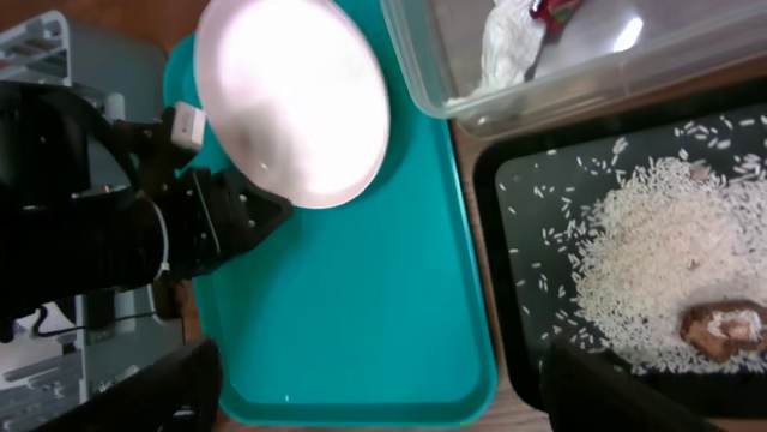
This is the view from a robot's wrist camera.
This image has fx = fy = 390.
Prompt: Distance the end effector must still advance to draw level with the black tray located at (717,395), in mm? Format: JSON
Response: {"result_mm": 108}

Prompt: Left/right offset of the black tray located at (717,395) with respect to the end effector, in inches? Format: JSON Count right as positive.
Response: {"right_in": 8.5}

